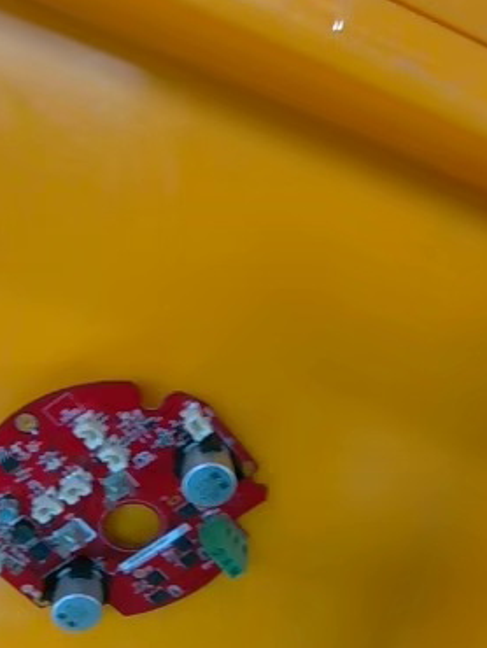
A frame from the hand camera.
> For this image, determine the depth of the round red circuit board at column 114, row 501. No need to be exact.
It's about 9 in away.
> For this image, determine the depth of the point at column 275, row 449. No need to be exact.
It's about 9 in away.
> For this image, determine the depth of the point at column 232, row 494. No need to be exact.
It's about 9 in away.
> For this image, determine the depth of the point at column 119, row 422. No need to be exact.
It's about 8 in away.
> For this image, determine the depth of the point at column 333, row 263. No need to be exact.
It's about 8 in away.
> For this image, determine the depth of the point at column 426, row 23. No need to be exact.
It's about 5 in away.
